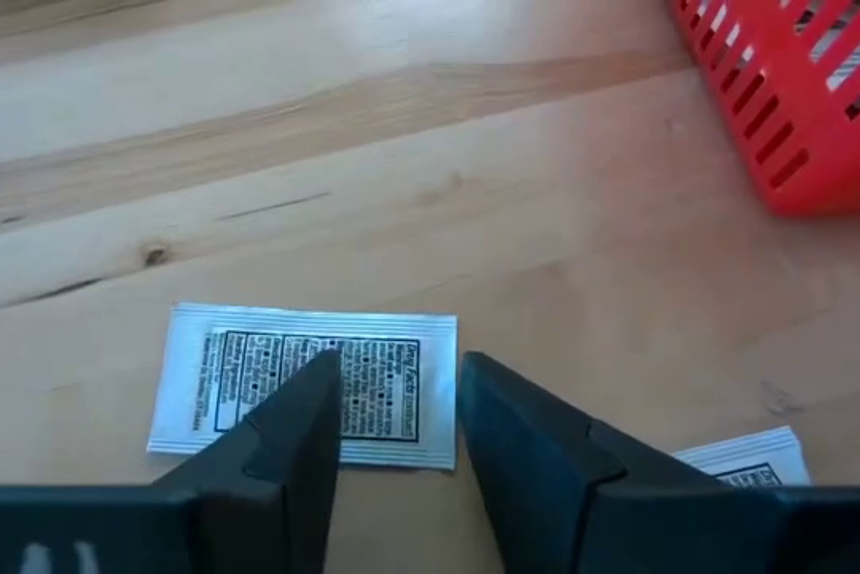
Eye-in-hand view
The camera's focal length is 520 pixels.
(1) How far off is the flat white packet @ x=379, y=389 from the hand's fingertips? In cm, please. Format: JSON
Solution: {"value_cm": 0.7}
